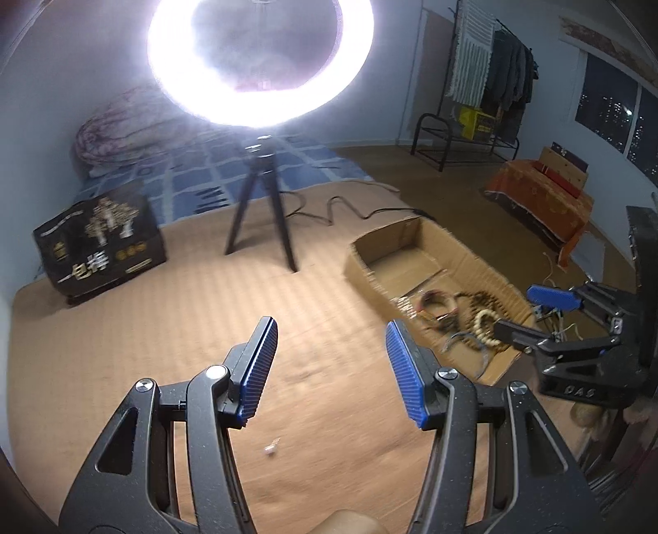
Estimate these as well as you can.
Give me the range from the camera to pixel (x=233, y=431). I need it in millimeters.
205
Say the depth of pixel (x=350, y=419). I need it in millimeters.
228
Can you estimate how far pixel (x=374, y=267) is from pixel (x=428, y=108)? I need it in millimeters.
2131
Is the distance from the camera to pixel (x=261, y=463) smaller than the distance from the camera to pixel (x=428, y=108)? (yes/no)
yes
